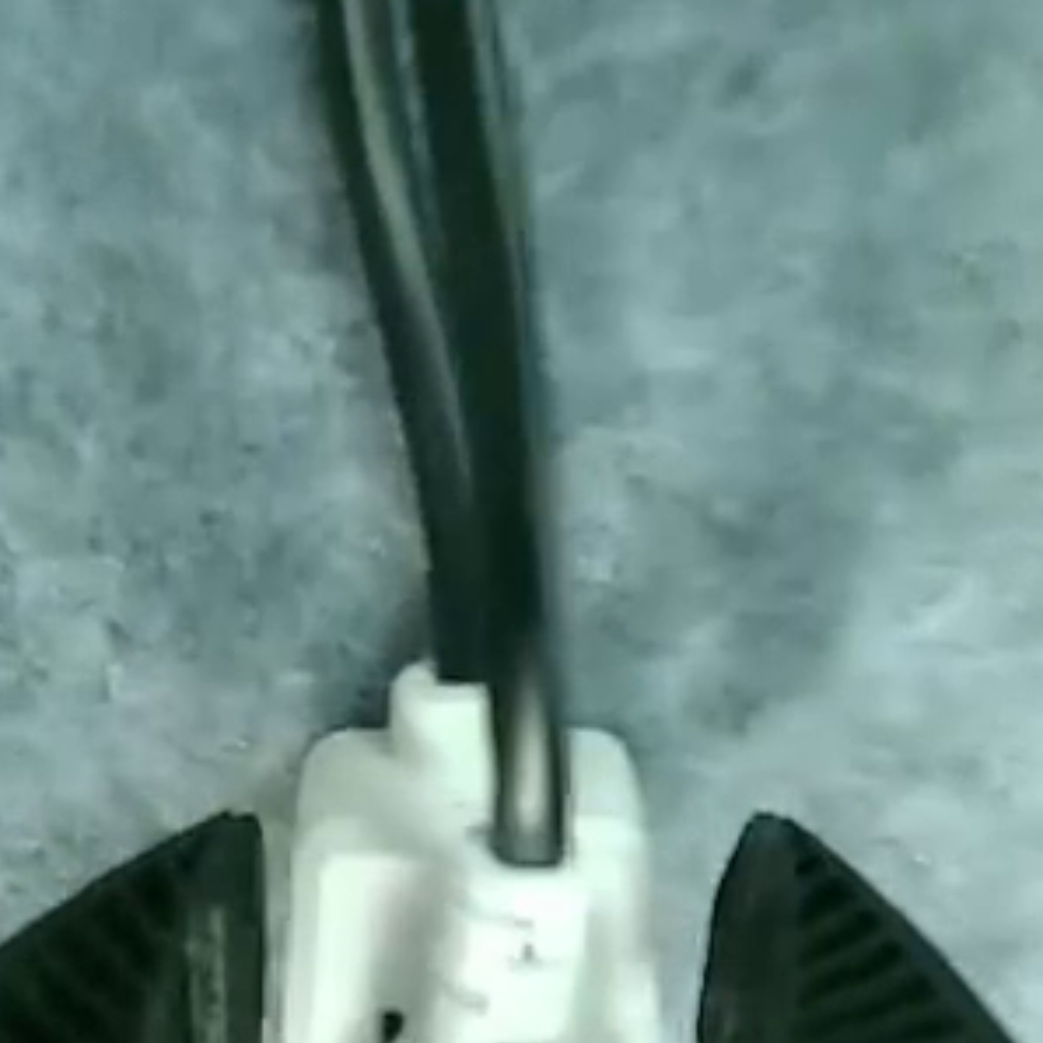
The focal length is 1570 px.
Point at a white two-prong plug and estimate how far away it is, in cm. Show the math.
Position in the image: (467, 992)
Edge pixels: (285, 997), (656, 997)
Apparent size = 656 - 285 = 371 px
Actual size ≈ 2.8 cm
Distance = focal length * actual size / apparent size = 1570 * 2.8 / 371 = 11.8 cm
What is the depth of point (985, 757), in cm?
12.7
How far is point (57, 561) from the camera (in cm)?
12.2
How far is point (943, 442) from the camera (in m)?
0.116
